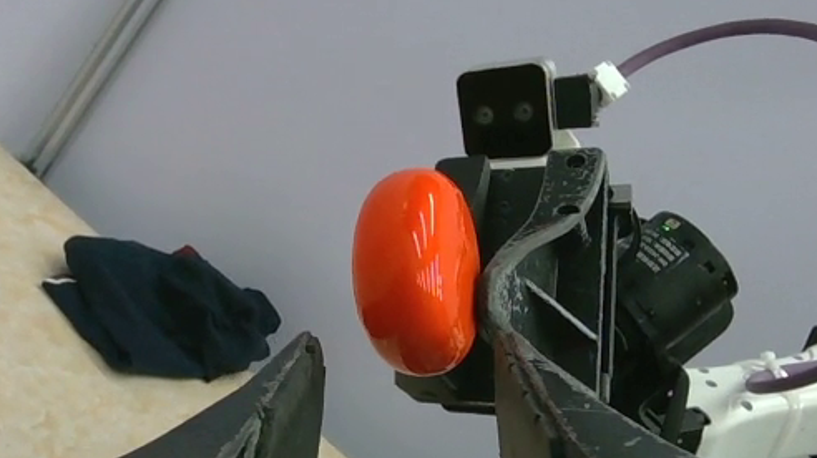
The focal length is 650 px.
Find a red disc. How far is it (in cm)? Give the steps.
Pixel: (417, 264)
Endpoints: (415, 170), (415, 374)
Apparent span = 374 − 170 = 204 px
Real span ≈ 4.7 cm
Depth = focal length × real span / apparent span = 650 × 4.7 / 204 = 15.0 cm
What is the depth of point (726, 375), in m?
0.392
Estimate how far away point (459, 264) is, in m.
0.146
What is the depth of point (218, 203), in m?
0.823
